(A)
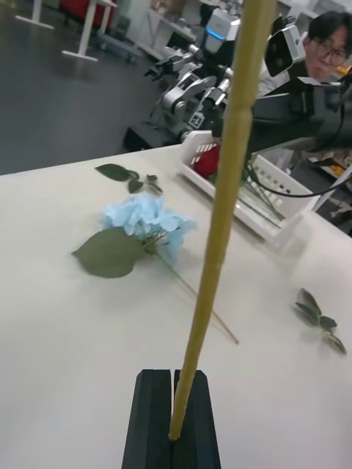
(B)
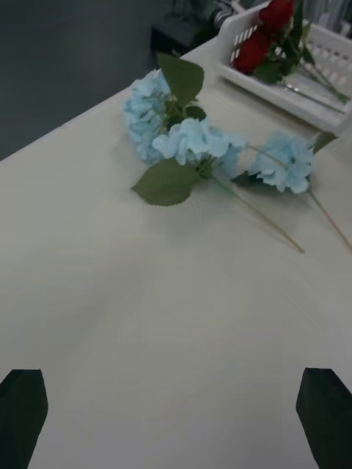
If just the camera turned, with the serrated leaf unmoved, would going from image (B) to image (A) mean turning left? No.
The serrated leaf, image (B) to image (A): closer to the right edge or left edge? Left edge.
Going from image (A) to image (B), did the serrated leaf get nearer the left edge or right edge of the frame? Right edge.
